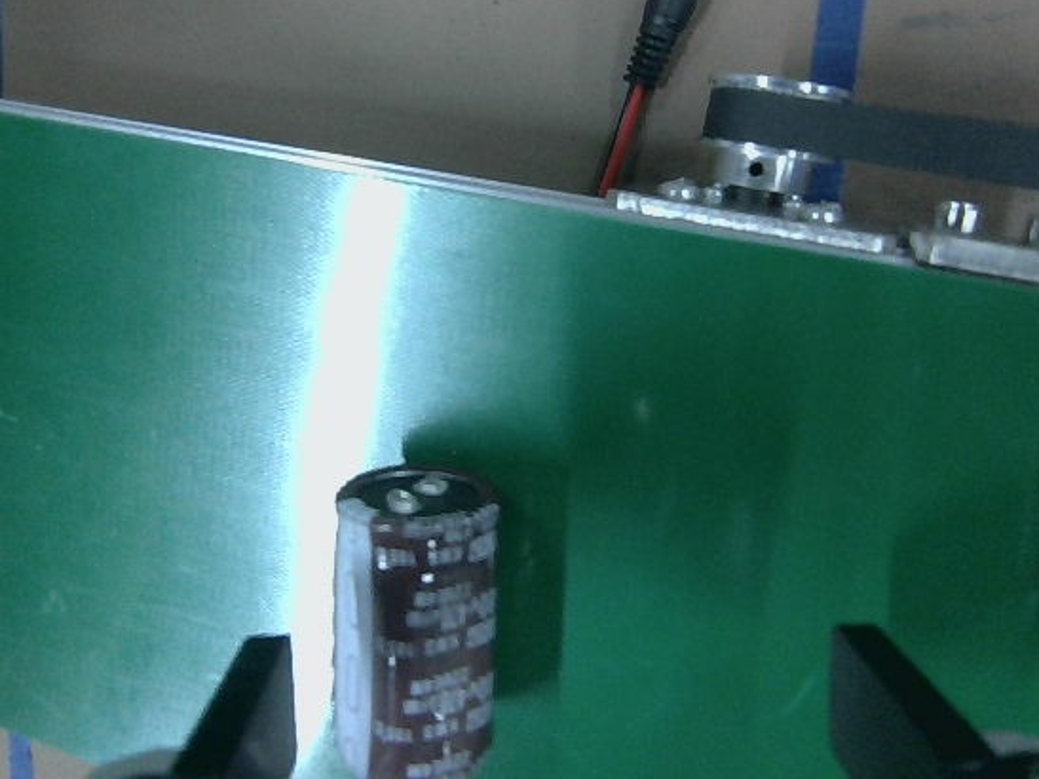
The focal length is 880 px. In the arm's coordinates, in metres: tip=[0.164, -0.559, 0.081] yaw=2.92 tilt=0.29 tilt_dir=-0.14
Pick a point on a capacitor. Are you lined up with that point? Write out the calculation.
Capacitor: pixel (416, 527)
Where the gripper would land: (570, 618)
Gap right in the picture: about -0.020 m
Gap up in the picture: about 0.027 m
Picture right, in the arm's axes = (cos(yaw), sin(yaw)) = (cos(2.92), sin(2.92)) = (-0.976, 0.220)
Picture up, in the arm's axes = (-sin(yaw), cos(yaw)) = (-0.220, -0.976)
Move = gap right * picture right + gap up * picture up = -0.020 * (-0.976, 0.220) + 0.027 * (-0.220, -0.976) = (0.014, -0.031) m
Target = tip + move = (0.164, -0.559) + (0.014, -0.031) = (0.178, -0.590) m
Length of the move = sqrt(0.014^2 + (-0.031)^2) = 0.034 m
Lined up (within 0.02 m)? 0.034 >= 0.02, so no
